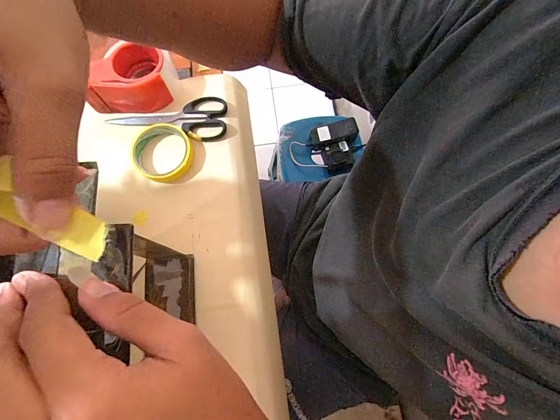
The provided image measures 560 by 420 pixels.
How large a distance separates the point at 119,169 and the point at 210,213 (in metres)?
0.164

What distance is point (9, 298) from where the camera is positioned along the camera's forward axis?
147 millimetres

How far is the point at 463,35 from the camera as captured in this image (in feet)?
0.612

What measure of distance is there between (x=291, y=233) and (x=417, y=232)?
0.329m

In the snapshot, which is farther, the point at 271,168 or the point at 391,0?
the point at 271,168

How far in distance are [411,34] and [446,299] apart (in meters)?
0.208

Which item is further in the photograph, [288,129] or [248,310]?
[288,129]

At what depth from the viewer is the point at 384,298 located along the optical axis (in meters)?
0.309

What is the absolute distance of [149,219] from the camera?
1.359ft

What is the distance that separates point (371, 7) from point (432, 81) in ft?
0.257

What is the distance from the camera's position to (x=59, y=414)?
0.105 meters

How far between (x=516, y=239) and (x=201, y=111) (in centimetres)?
42.8

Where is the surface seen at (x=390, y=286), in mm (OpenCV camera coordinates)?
(117, 81, 294)

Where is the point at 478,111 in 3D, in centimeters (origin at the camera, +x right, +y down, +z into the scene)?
(13.7, -6.8, 19.1)

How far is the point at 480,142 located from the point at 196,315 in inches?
14.44

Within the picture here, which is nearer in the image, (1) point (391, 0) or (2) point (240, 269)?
(1) point (391, 0)

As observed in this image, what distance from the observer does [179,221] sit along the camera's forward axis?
16.22 inches

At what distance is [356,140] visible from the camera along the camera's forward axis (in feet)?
2.590

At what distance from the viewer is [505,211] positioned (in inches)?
7.11

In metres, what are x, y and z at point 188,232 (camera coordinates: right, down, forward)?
(-0.135, 0.034, 0.407)

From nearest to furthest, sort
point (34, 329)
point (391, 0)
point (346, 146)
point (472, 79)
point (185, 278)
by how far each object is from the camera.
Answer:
1. point (34, 329)
2. point (472, 79)
3. point (391, 0)
4. point (185, 278)
5. point (346, 146)

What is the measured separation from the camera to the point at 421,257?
249mm

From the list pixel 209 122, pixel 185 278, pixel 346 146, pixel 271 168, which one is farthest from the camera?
pixel 271 168
